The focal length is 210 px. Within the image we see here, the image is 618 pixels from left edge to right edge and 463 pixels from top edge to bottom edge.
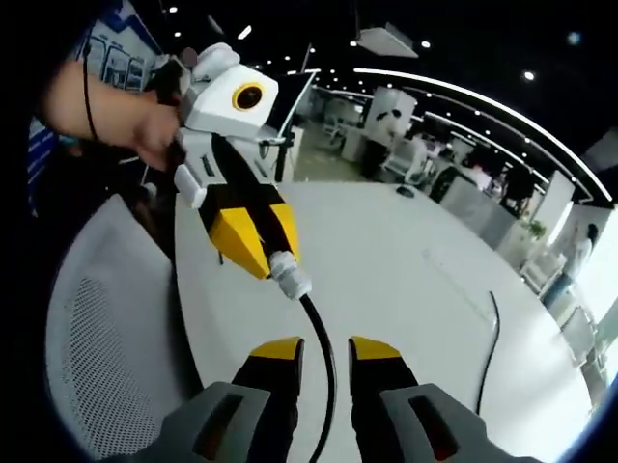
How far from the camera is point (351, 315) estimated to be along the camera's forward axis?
31.7 cm

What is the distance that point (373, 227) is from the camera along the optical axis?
0.57m

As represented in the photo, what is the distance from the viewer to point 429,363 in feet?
0.86

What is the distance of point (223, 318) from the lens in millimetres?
254

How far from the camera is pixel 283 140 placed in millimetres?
563

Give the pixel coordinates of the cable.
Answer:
(321, 338)

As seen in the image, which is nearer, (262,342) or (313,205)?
(262,342)

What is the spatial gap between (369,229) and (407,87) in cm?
518.6

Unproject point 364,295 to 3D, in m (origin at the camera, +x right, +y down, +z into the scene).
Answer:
(0.085, 0.103, 0.359)

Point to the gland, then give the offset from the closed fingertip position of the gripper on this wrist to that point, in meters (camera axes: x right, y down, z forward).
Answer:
[290, 276], offset (-0.020, -0.041, -0.012)

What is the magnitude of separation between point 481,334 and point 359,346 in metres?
0.47

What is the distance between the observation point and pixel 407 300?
374 millimetres

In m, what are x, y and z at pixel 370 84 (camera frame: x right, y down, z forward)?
(1.340, -3.991, 4.003)

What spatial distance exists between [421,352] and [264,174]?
35.3cm

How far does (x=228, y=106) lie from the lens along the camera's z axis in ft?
0.42

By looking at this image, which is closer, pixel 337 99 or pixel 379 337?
pixel 379 337

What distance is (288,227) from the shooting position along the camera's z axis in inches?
5.36

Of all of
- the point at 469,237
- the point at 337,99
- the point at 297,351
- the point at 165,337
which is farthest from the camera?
the point at 337,99

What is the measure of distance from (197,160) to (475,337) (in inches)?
21.89
